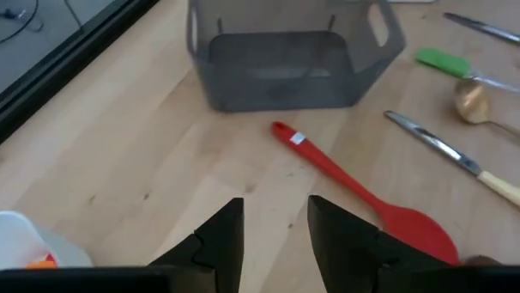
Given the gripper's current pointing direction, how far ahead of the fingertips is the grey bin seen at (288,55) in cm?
26.9 centimeters.
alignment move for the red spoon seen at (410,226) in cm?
13.1 centimeters to the right / 8.3 centimeters down.
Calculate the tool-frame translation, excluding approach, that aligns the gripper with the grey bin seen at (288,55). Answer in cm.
3.9 centimeters to the right / 5.7 centimeters up.
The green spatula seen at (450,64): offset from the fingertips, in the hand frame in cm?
23.6 centimeters to the right / 4.8 centimeters up / 25.9 centimeters forward.
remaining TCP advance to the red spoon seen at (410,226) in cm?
10.9 centimeters.
